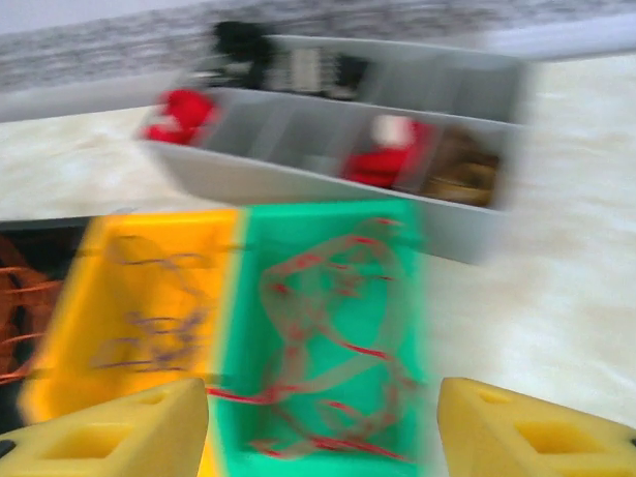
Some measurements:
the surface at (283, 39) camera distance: 39.6 centimeters
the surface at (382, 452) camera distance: 23.7 centimeters
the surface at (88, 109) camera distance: 54.1 centimeters
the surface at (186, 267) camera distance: 35.5 centimeters
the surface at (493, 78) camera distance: 34.3 centimeters
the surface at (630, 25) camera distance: 40.1 centimeters
